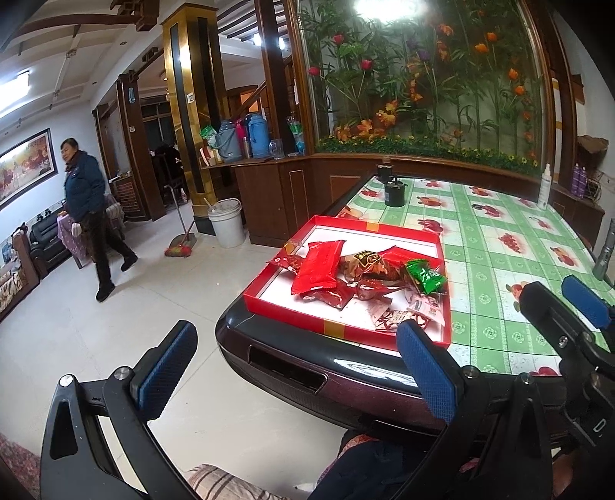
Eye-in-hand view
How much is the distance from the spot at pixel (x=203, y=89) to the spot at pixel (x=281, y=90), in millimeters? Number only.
829
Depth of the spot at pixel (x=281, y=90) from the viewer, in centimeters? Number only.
150.4
